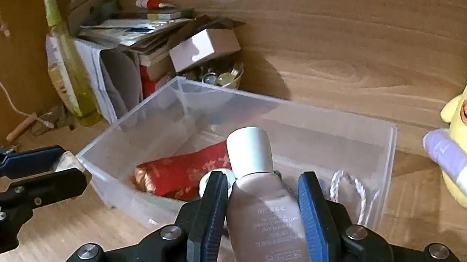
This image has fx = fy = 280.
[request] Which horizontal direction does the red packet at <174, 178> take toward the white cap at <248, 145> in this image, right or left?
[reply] Right
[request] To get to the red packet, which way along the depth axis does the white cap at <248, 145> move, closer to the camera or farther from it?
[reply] Farther
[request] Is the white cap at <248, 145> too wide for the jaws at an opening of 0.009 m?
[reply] Yes
